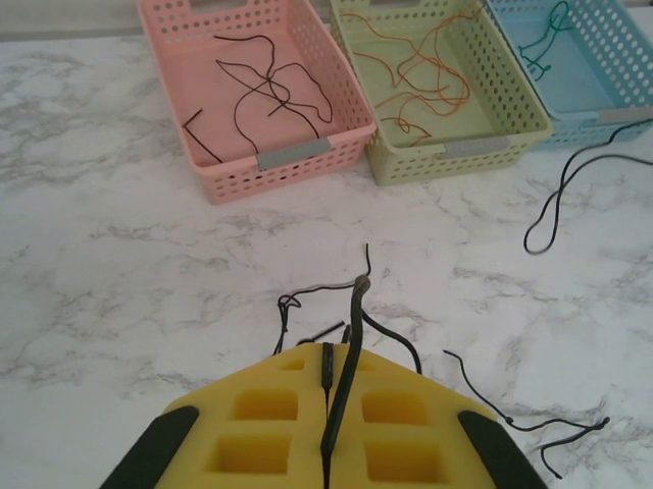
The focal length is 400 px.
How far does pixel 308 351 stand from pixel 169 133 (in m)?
0.497

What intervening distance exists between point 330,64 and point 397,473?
1.712 ft

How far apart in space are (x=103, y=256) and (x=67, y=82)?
27.4cm

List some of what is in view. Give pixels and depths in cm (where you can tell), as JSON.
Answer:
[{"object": "marble table", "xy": [123, 307], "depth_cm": 41.3}, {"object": "thin black wire", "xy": [354, 307]}, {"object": "green basket", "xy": [449, 153], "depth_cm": 43.5}, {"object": "pink basket", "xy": [256, 176], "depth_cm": 44.4}]

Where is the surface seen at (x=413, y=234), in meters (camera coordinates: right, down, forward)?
(0.107, -0.011, 0.480)

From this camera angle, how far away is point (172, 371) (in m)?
0.391

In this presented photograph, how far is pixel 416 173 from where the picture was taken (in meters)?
0.488

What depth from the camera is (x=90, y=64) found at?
1.805ft

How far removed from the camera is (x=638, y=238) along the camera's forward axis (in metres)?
0.507

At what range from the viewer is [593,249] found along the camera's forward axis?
49.4 cm

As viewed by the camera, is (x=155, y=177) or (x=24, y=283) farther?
(x=155, y=177)

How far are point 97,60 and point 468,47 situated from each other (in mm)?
534

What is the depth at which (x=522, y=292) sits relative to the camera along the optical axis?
46.0 centimetres

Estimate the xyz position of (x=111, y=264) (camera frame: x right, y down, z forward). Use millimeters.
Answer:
(-232, 23, 431)

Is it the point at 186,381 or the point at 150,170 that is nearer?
the point at 186,381

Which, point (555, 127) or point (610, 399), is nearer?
point (610, 399)

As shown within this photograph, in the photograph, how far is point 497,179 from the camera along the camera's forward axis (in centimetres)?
52.7

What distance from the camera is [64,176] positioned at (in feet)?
1.547
